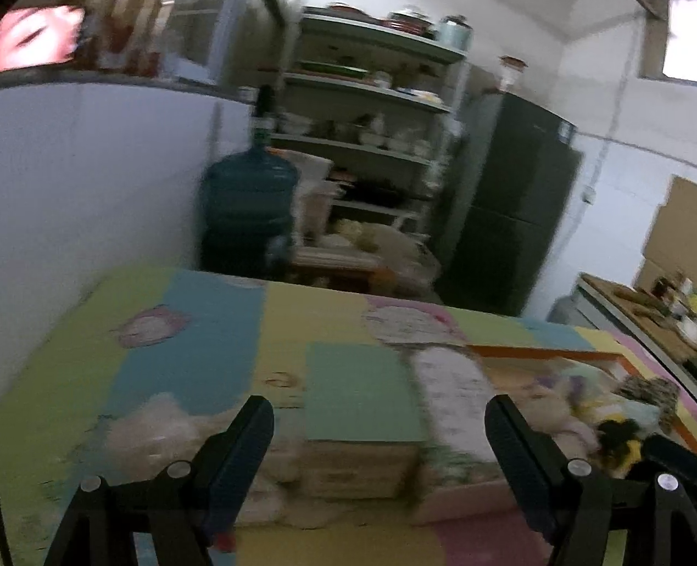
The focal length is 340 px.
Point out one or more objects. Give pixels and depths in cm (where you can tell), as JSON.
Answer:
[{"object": "floral box", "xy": [451, 393], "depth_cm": 21.8}, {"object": "water jug", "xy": [248, 212]}, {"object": "counter", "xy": [630, 314], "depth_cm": 83.3}, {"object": "green-topped box", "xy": [358, 393], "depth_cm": 19.4}, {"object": "tray", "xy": [539, 352], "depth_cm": 34.1}, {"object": "dark fridge", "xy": [512, 201], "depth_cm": 177.7}]

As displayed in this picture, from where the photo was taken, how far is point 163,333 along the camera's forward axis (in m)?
0.307

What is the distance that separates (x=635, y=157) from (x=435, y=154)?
3.983ft

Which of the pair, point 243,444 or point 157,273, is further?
point 157,273

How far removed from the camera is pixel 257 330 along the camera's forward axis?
342mm

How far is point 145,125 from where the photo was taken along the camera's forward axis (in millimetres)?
436

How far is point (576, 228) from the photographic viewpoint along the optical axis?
1.764 meters

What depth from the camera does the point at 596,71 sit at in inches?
58.23

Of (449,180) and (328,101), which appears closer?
(328,101)

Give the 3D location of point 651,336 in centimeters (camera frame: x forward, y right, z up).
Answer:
(72.9, 94.5, -14.7)

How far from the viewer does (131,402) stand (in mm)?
221

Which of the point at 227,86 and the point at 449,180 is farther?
the point at 449,180

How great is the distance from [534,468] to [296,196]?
1.276m

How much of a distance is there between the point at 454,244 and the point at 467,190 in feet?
1.100

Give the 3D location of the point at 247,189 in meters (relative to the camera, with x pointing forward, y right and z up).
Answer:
(0.868, -0.278, 0.256)

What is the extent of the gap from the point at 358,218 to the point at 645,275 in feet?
5.457

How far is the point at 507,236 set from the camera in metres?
1.880

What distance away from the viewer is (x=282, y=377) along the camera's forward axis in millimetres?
286
